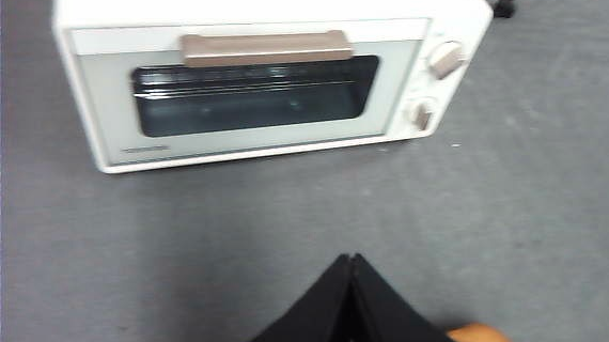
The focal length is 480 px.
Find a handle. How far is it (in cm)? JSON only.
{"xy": [246, 49], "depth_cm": 37.5}
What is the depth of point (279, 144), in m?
0.53
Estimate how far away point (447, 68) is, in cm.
47.2
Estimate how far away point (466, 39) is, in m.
0.47
